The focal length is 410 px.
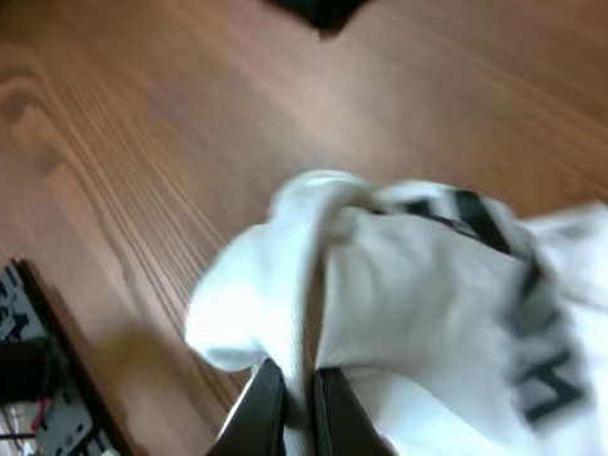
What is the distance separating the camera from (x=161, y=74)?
0.494 m

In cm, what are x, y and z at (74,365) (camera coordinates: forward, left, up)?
(44.6, 25.1, -15.0)

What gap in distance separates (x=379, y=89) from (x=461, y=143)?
9.4 centimetres

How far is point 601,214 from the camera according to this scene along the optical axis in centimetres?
29.6

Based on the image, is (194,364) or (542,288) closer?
(542,288)

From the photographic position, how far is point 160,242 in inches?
17.56

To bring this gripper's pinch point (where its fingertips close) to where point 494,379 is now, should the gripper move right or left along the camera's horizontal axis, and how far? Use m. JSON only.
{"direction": "right", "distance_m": 0.123}

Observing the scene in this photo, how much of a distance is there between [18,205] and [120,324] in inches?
9.77

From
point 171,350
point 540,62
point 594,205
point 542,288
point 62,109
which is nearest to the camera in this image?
point 542,288

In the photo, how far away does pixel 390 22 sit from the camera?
396 millimetres

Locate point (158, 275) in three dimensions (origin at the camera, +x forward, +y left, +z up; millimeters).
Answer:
(438, 154, -51)

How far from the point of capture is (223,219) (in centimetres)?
42.2

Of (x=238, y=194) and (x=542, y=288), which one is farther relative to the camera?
(x=238, y=194)

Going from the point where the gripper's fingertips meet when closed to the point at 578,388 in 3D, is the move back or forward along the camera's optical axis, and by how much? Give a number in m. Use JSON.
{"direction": "forward", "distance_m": 0.169}

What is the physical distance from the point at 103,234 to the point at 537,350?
44.8 cm

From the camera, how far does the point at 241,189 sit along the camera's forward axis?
421mm

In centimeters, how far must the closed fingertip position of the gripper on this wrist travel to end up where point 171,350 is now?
35.8

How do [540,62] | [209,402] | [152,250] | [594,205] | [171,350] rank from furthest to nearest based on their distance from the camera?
[152,250], [171,350], [209,402], [540,62], [594,205]

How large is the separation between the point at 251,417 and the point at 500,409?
25.8 cm

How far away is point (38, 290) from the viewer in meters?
0.498

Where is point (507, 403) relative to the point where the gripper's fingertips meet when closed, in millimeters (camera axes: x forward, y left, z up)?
(172, -133, -80)

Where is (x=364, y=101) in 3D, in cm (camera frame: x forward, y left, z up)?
(39.0, -5.7, 12.0)

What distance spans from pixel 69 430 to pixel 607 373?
468 millimetres

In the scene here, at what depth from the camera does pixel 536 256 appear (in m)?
0.285

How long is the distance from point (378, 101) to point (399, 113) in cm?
2.5

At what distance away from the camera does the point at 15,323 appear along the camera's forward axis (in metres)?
0.474

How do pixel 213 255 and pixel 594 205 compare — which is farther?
pixel 213 255
